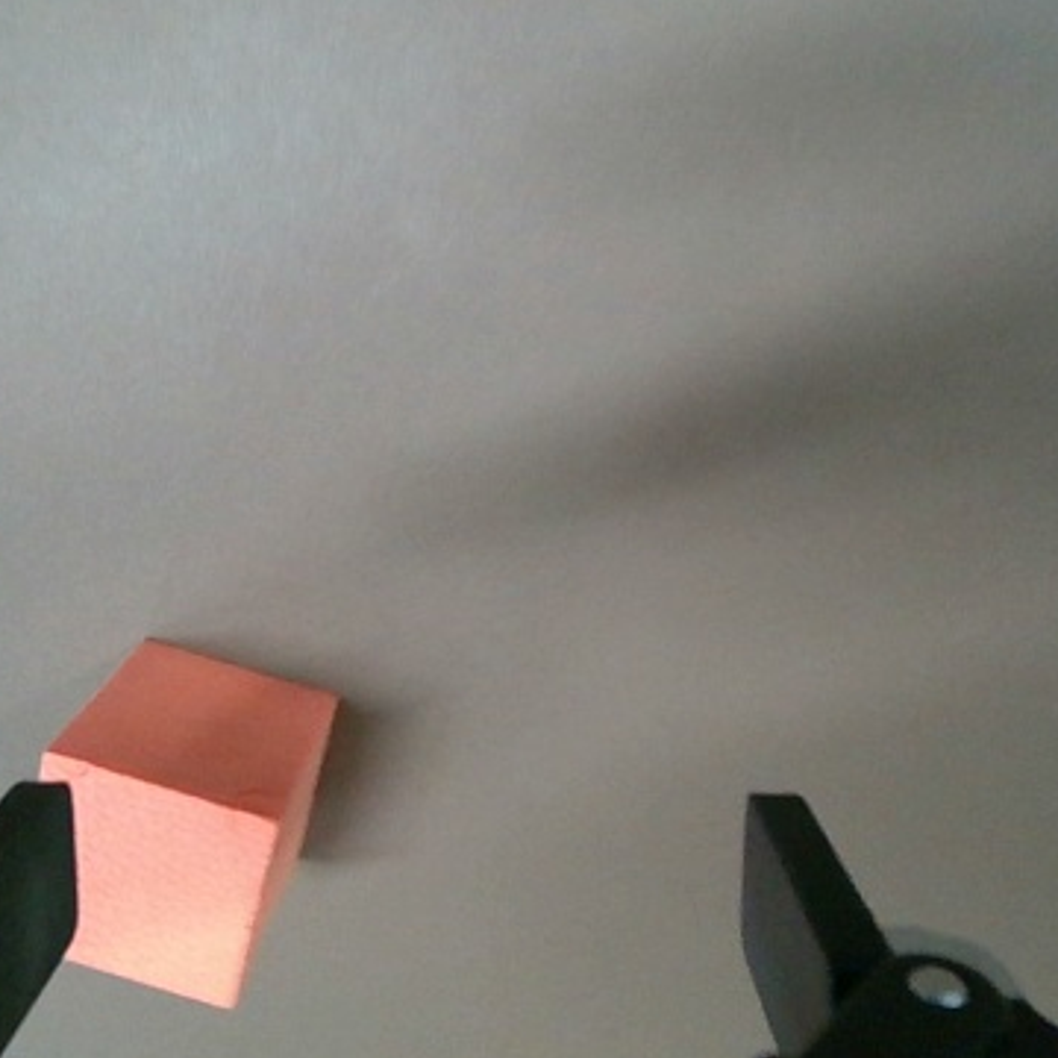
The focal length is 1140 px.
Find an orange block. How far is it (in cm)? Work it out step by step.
Location: (189, 762)
Opposite edges: (117, 975), (216, 658)
Size in the image = √((216 − 117)² + (975 − 658)²) = 332 px
Physical size ≈ 8.3 cm
Distance from the camera = focal length × physical size / size in the image = 1140 × 8.3 / 332 = 28.5 cm
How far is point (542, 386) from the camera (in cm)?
29.4
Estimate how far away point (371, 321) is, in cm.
29.4
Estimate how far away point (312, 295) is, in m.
0.294
